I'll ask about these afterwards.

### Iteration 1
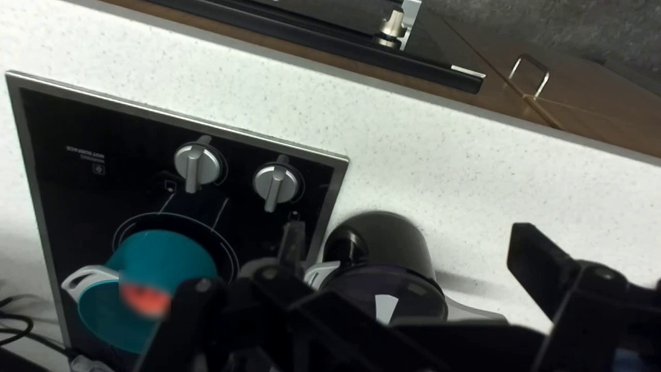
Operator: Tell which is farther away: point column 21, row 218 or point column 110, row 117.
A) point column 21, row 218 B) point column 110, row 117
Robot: A

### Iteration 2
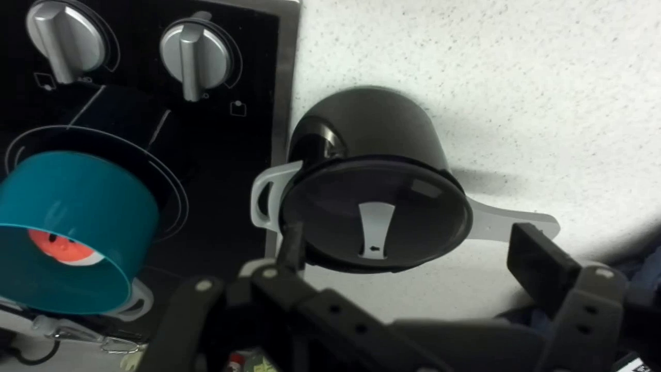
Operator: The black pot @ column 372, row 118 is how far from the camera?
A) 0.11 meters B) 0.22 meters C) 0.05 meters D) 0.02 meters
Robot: B

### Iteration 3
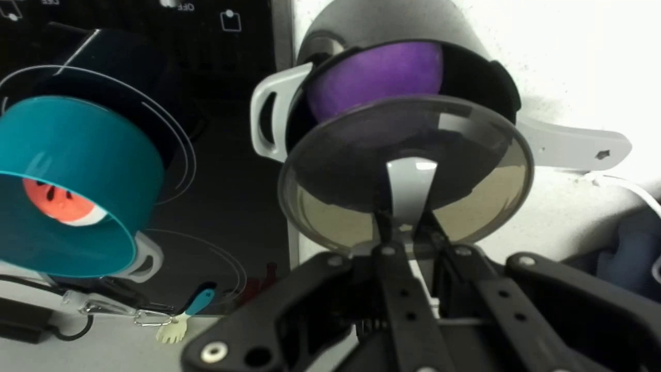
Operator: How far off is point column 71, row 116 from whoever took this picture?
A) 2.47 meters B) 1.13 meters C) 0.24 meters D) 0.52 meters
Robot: C
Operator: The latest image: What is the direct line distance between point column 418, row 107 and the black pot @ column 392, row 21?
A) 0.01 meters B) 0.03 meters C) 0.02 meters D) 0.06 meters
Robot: D
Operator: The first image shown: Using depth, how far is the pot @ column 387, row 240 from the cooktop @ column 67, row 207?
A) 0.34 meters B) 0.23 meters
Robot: A
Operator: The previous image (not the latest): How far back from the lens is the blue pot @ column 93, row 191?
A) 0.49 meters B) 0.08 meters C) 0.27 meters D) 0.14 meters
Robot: C
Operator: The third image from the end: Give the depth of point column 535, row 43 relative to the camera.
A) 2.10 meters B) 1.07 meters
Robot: B
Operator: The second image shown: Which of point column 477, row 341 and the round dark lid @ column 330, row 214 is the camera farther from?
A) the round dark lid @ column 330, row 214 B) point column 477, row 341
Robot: A
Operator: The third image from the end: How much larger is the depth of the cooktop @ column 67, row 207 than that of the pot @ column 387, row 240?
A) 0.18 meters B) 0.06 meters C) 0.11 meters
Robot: B
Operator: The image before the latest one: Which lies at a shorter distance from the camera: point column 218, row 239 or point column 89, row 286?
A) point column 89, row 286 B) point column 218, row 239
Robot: A
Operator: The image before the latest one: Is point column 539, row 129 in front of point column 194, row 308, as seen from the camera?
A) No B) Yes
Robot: A
